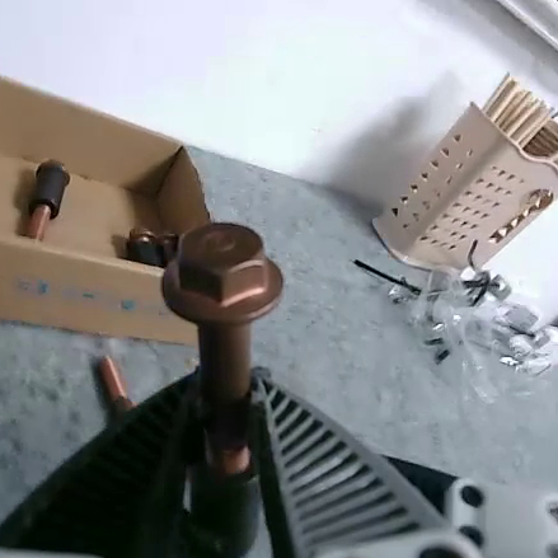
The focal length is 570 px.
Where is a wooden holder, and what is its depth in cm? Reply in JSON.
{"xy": [488, 172], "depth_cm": 54.3}
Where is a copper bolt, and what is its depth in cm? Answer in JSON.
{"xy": [220, 286], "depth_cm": 9.3}
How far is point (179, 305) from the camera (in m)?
0.100
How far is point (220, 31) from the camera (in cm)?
46.4
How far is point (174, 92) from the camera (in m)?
0.489
